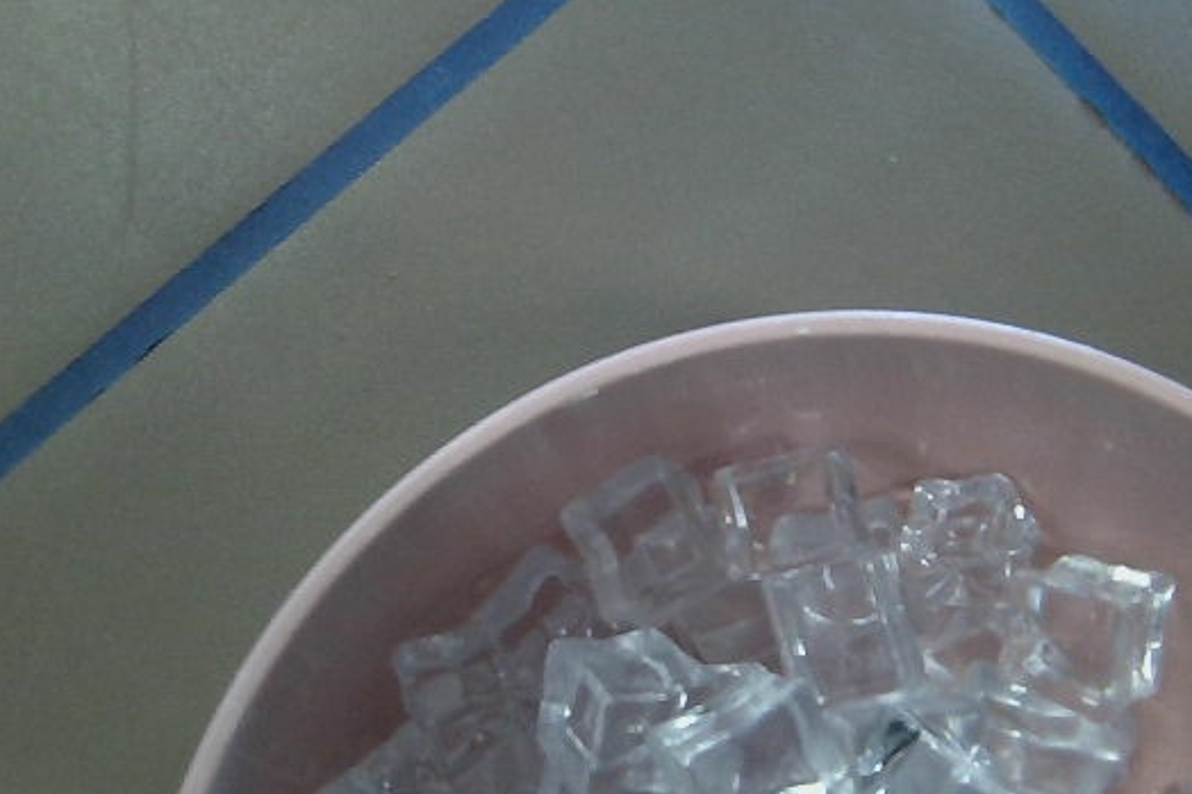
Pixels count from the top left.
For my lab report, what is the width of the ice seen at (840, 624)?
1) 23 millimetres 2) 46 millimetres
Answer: 1
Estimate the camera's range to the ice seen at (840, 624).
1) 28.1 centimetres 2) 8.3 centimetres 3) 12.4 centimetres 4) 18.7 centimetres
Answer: 4
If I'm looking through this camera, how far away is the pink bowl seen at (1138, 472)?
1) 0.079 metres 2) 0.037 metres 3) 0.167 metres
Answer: 3
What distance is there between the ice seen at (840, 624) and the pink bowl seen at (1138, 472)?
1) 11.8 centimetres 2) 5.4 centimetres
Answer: 2
